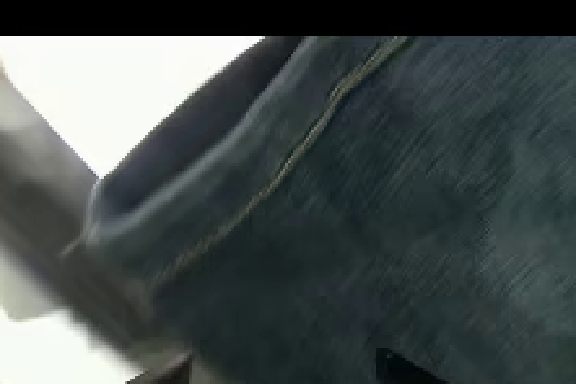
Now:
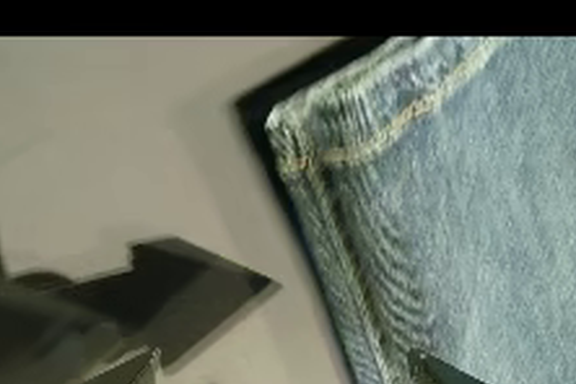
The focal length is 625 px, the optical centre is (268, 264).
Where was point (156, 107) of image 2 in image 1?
out of view
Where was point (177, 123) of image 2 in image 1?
out of view
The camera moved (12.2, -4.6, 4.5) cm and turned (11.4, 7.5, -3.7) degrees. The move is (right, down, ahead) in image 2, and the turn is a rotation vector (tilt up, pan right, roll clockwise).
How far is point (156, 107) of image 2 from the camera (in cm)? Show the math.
In image 1: out of view, so can't triangulate
Depth by eye ≈ 17.3 cm
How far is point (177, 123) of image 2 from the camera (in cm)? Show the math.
In image 1: out of view, so can't triangulate
Depth by eye ≈ 17.6 cm
